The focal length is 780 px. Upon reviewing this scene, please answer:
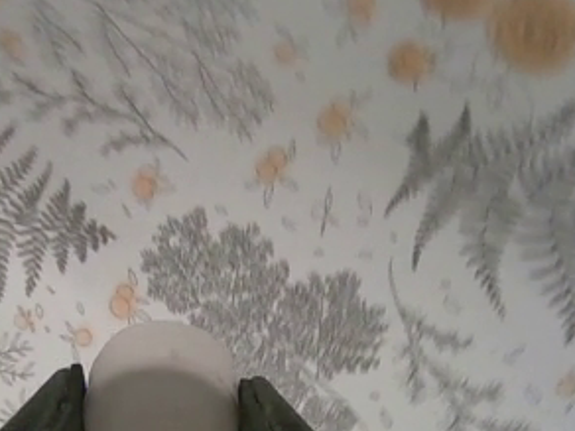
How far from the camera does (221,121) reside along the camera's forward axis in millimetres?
383

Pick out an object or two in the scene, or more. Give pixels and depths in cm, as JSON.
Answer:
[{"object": "small white bottle cap", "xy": [162, 398], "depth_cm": 14.2}]

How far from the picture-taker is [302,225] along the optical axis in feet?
1.215

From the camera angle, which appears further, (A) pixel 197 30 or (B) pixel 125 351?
(A) pixel 197 30

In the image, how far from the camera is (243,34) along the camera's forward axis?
39.0 cm

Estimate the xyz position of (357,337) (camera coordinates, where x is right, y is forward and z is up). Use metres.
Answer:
(0.031, 0.359, -0.056)

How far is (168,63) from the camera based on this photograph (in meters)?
0.391

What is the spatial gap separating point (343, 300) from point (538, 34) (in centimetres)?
14.8

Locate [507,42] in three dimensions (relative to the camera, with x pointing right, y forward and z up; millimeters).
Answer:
(97, 377, 77)

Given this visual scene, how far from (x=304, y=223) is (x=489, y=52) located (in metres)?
0.114

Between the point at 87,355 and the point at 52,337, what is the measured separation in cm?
2.1

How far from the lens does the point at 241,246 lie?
371 millimetres

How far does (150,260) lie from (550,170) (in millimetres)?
186

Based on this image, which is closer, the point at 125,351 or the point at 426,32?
the point at 125,351

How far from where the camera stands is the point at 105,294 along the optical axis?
373 millimetres

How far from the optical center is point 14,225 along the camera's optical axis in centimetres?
38.3

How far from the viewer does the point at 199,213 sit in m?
0.376
